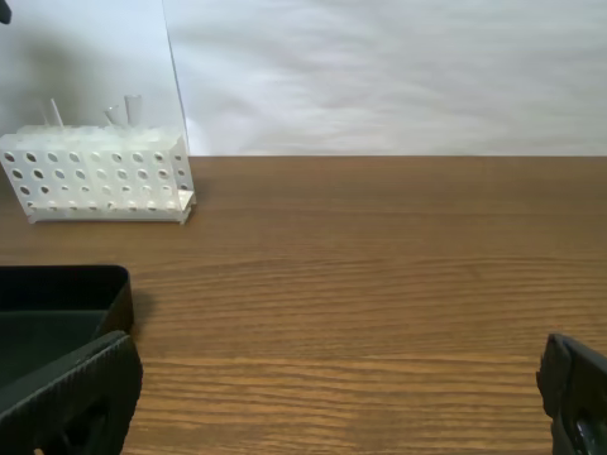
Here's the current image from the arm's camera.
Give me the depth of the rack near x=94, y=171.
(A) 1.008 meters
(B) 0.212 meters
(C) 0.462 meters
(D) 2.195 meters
C
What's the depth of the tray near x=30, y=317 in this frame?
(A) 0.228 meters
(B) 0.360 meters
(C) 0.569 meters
B
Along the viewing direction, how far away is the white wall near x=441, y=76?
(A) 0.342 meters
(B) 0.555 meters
B
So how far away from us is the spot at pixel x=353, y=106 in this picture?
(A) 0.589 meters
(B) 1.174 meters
A
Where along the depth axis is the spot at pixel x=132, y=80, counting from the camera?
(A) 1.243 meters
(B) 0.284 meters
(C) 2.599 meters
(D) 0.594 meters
D
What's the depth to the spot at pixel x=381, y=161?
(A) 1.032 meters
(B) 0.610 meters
B
